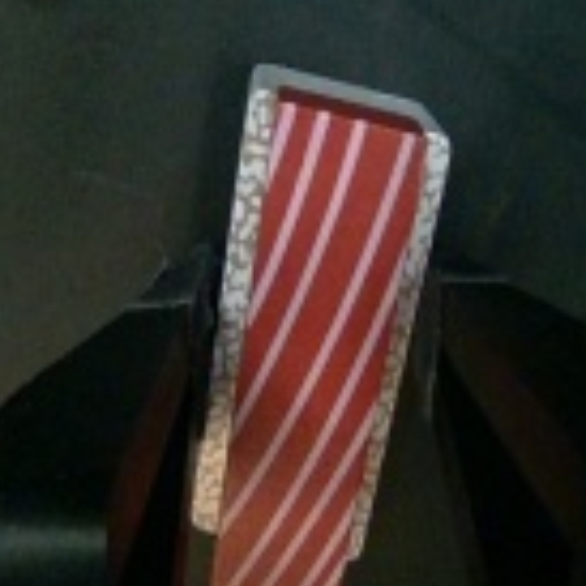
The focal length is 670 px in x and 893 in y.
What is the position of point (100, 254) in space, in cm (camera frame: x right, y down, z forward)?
(-4.3, -0.7, 15.0)

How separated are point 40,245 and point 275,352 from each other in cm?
5.9

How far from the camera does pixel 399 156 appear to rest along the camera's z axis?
12.0 centimetres

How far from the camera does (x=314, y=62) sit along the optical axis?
0.455 feet

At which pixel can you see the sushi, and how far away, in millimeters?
[310,361], 132 millimeters

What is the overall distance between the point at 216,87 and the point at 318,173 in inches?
1.28

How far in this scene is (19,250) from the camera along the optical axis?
0.490ft

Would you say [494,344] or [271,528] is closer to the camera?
[494,344]

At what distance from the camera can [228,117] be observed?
0.465ft

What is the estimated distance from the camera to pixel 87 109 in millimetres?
140

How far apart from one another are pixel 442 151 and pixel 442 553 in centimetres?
8.8

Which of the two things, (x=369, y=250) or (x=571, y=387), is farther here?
(x=369, y=250)

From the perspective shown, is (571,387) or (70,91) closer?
(571,387)

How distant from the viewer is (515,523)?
11.3 cm

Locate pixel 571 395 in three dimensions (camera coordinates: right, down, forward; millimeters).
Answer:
(34, 9, 86)

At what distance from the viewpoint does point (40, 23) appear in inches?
5.31

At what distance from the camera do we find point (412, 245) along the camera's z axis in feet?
0.41
